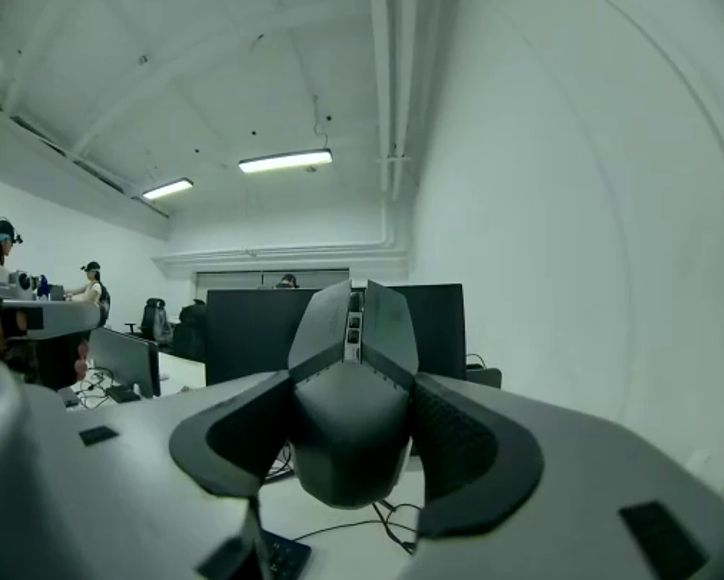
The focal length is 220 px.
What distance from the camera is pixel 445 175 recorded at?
161.0 centimetres

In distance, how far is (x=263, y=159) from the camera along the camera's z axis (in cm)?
218.6

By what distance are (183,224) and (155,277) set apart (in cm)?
144.9

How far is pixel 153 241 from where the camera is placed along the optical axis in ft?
12.34

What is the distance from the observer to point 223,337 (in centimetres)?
46.6

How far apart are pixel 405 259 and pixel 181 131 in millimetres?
4087

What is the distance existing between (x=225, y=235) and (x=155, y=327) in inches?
87.55

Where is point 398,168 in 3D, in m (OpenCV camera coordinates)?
(0.477, -1.533, 2.475)

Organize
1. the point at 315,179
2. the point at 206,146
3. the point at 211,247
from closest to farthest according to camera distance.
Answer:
the point at 206,146 < the point at 315,179 < the point at 211,247

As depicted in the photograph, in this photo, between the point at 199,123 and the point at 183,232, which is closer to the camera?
the point at 199,123

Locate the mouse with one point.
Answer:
(351, 383)

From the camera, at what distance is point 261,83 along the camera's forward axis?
1.62 m

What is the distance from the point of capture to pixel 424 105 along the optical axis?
179.6cm

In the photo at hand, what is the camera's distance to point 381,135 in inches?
74.87

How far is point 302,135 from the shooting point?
2.47m

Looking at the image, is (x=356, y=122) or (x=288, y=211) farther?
(x=288, y=211)

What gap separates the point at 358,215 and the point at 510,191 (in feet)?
9.79

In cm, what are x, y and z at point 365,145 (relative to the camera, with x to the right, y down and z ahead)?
(7.0, -204.3, 267.8)
